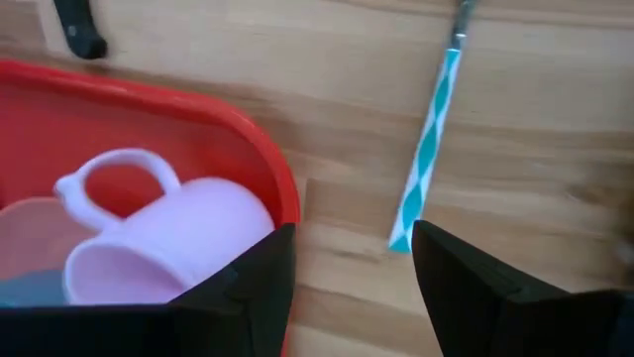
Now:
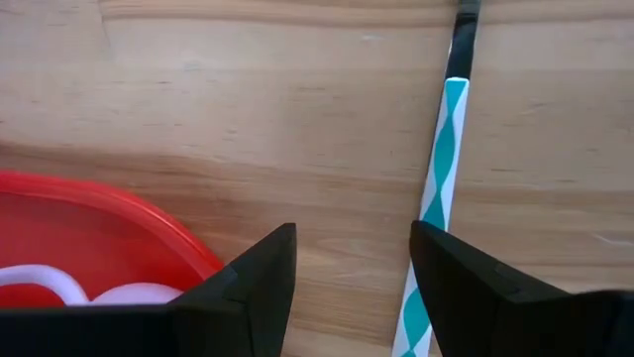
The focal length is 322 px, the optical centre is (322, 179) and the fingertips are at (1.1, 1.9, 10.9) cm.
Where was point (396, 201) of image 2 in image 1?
[404, 129]
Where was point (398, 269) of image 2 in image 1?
[400, 178]
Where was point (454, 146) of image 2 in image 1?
[447, 95]
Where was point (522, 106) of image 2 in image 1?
[490, 71]
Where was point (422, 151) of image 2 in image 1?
[424, 95]
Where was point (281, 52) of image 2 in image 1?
[338, 20]
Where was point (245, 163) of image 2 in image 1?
[305, 95]
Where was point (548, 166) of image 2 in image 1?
[503, 111]
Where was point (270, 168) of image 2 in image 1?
[322, 100]
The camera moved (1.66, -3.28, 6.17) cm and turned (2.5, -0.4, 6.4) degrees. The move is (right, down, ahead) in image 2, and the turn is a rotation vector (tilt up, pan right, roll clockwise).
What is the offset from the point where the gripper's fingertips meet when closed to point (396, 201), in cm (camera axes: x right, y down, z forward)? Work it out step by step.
Match in image 1: (404, 129)
Lens distortion: small
Without the rotation = (404, 129) rotated by (-2.5, 0.4, -6.4) degrees = (401, 134)
Parallax in y = 134 - 201 = -67 px
Pixels from centre = 134 - 179 = -45 px
Depth = (focal length * move down - pixels from centre * move ahead) / parallax = (322 * (-3.28) - (-45) * 6.17) / (-67) = (-1056.16 - (-277.65)) / (-67) = -778.51 / (-67) = 11.6 cm
Right of the camera = (x - centre x) * depth / focal length = (396 - 322) * 11.6 / 322 = 2.7 cm
Down from the camera = (y - centre y) * depth / focal length = (201 - 179) * 11.6 / 322 = 0.8 cm
From the fingertips = (right, down, depth) - fingertips = (2.7, 0.8, 11.6) - (1.1, 1.9, 10.9) = (1.6, -1.1, 0.7) cm
Would the fingertips close on that exact spot? maybe
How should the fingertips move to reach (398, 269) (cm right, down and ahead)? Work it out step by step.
Match in image 1: (400, 178)
Lens distortion: small
Without the rotation = (400, 178) rotated by (-2.5, 0.4, -6.4) degrees = (403, 183)
Parallax in y = 183 - 269 = -86 px
Pixels from centre = 183 - 179 = 4 px
Depth = (focal length * move down - pixels from centre * move ahead) / parallax = (322 * (-3.28) - 4 * 6.17) / (-86) = (-1056.16 - 24.68) / (-86) = -1080.84 / (-86) = 12.6 cm
Right of the camera = (x - centre x) * depth / focal length = (398 - 322) * 12.6 / 322 = 3.0 cm
Down from the camera = (y - centre y) * depth / focal length = (269 - 179) * 12.6 / 322 = 3.5 cm
From the fingertips = (right, down, depth) - fingertips = (3.0, 3.5, 12.6) - (1.1, 1.9, 10.9) = (1.9, 1.6, 1.7) cm
Would the fingertips close on that exact spot? no
